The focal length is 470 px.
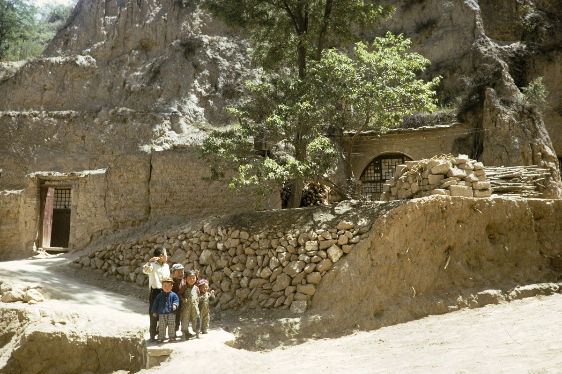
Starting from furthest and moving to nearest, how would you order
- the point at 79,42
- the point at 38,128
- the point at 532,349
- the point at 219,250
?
1. the point at 79,42
2. the point at 38,128
3. the point at 219,250
4. the point at 532,349

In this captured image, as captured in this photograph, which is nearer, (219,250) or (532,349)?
(532,349)

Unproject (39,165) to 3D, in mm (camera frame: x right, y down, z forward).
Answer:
(-6641, -580, 12891)

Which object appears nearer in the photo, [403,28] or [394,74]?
[394,74]

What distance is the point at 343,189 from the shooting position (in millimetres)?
10664

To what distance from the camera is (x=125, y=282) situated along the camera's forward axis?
33.0 ft

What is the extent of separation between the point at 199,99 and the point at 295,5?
5.15 m

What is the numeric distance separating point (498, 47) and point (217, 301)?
1318 centimetres

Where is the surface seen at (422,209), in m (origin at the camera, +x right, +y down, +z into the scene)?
(2.58, 0.41, 8.54)

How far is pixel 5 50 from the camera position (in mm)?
17781

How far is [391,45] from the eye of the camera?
1634 cm

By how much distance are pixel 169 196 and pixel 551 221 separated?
8.46m

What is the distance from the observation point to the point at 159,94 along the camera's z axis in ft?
49.4

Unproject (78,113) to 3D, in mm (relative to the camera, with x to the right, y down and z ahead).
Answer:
(-5926, -2142, 13742)

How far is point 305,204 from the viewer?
13344 millimetres

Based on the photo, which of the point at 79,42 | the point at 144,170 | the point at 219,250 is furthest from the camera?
the point at 79,42

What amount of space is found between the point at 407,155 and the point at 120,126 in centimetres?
889

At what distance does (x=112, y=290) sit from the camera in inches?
384

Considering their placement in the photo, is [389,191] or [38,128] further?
[38,128]

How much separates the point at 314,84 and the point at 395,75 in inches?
66.6

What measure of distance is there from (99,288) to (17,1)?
14.4 metres

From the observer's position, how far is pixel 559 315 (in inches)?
286

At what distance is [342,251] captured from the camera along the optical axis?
27.5 feet
